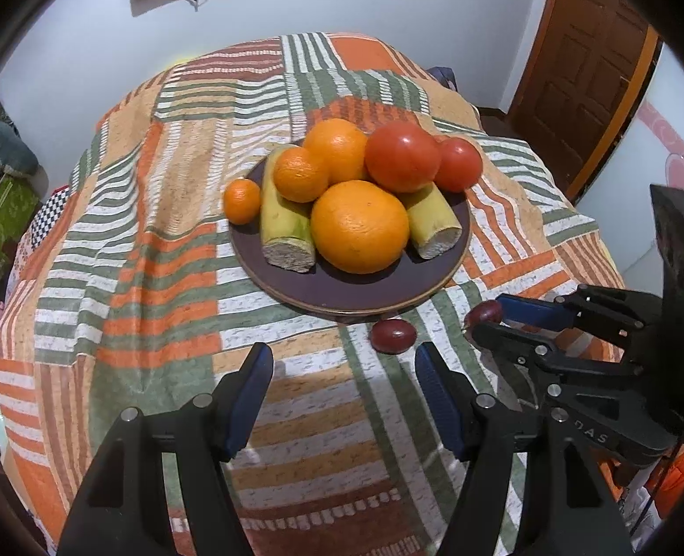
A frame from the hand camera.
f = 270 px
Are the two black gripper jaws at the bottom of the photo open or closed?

Open

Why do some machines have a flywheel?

A flywheel stores energy as it spins, which helps keep the machine's speed steady.

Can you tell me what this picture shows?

Black robot grippers work over a striped cloth where a dark plate holds orange and red fruit and greenish-yellow pieces, with a small dark red item on the cloth and another at the right-hand gripper.

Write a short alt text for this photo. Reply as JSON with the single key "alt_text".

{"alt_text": "A dark round plate of fruit on a striped cloth, with black robot grippers nearby"}

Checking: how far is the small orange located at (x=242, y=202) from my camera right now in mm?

175

